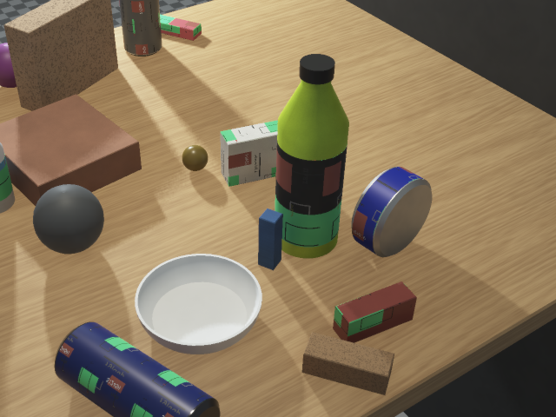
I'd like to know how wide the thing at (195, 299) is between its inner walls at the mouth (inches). 4.2 inches
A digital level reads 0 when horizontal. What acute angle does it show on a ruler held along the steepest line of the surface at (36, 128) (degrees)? 0°
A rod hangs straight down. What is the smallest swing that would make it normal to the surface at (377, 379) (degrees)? 89°
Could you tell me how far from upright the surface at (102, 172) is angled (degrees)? 0°
